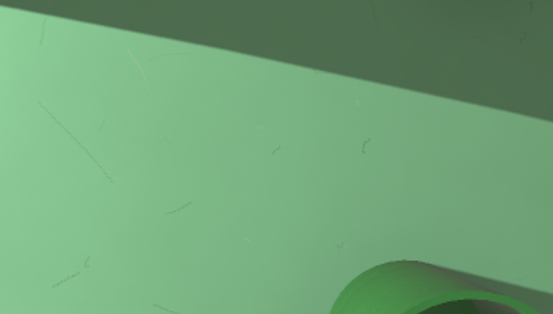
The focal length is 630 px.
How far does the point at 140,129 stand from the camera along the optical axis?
1.073ft

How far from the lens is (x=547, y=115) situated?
0.34 meters

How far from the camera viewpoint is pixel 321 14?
334 millimetres

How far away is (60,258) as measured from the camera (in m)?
0.32

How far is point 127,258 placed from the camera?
12.73 inches

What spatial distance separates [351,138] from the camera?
33.1cm

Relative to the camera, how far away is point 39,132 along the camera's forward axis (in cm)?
32.5
